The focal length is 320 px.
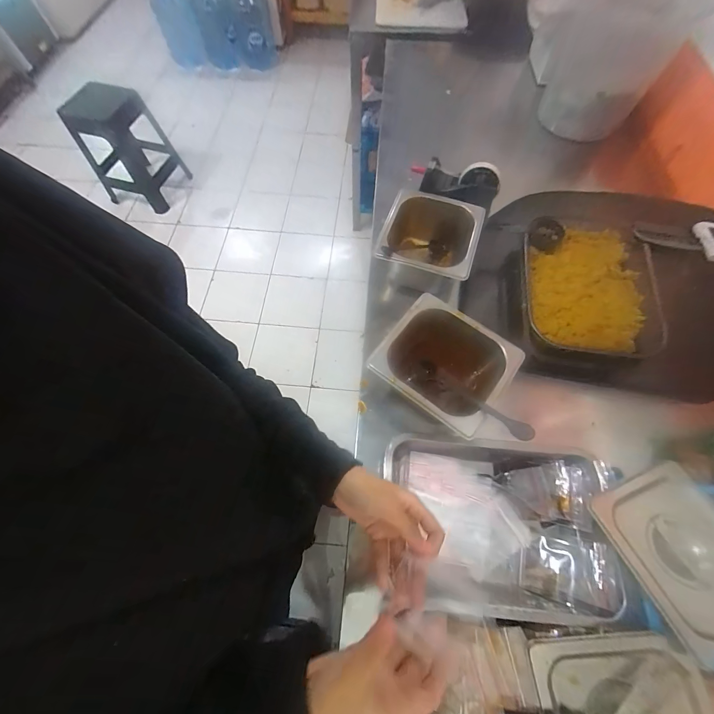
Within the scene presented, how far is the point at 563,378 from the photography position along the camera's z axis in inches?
21.52

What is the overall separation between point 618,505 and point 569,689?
0.213 meters

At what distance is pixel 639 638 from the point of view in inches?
13.86

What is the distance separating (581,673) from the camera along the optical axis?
0.349 m

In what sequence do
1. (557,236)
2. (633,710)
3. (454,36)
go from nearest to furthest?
1. (633,710)
2. (557,236)
3. (454,36)

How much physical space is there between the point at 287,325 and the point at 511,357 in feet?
4.080

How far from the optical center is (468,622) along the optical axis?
0.374 metres

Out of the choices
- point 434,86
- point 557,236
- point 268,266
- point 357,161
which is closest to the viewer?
point 557,236

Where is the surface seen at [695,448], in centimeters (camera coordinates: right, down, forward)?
(53.8, 14.6, 50.2)

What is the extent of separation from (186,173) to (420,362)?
205.0 centimetres

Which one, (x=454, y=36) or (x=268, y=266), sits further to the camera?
(x=268, y=266)

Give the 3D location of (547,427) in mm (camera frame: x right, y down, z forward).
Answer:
(325, 120, 539)

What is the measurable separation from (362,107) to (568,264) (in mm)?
1251

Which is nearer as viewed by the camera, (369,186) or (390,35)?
(390,35)

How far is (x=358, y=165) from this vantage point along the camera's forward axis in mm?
1478

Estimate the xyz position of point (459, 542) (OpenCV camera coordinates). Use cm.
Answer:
(14.1, 25.4, 43.2)

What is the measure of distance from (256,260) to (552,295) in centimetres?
153.0

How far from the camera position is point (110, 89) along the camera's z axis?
5.261ft

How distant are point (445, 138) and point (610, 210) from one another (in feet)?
3.333

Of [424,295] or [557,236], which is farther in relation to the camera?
[557,236]

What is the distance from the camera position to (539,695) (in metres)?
0.350

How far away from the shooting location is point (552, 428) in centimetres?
53.5

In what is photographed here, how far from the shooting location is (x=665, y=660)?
34.6 cm
